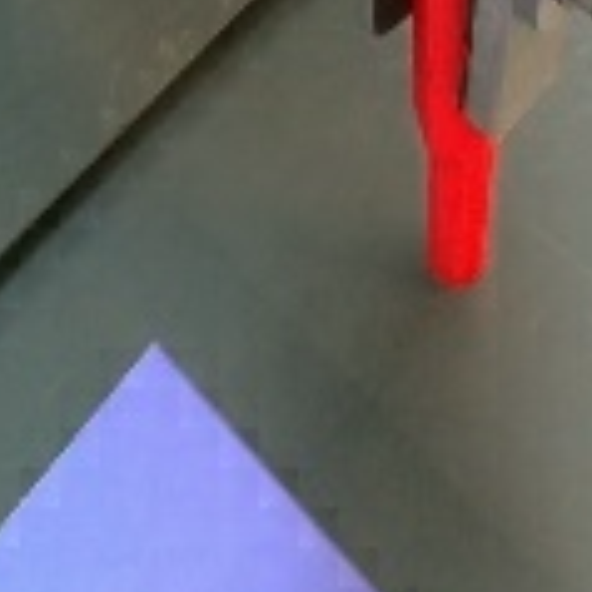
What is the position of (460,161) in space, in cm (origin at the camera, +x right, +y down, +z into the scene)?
(3.8, -2.3, 17.5)

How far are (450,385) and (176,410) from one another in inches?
3.11

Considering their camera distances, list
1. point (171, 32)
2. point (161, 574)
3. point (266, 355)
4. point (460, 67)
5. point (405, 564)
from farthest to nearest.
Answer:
point (171, 32), point (266, 355), point (405, 564), point (460, 67), point (161, 574)

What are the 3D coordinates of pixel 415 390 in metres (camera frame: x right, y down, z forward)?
(0.029, 0.017, 0.190)

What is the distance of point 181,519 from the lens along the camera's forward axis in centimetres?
12.7

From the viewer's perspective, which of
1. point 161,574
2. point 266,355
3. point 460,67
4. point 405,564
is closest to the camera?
point 161,574

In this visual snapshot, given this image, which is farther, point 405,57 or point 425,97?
point 405,57

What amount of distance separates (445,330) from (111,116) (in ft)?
0.329

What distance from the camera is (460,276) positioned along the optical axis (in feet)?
0.624

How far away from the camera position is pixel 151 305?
0.208 metres

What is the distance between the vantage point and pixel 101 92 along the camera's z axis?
0.712 ft

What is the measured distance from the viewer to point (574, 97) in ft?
0.721

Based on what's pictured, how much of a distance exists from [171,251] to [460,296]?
77mm

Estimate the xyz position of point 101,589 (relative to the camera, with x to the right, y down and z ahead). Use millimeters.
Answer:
(-28, 32, 124)

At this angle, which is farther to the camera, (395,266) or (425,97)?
(395,266)

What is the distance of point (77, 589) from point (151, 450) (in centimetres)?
1.8

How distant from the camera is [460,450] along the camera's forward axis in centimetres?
18.3

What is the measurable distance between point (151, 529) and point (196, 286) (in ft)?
0.285

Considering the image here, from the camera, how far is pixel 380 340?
0.196 meters

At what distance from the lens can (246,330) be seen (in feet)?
0.662

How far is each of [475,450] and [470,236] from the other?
0.135 feet

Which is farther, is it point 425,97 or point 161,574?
point 425,97

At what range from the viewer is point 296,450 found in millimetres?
188
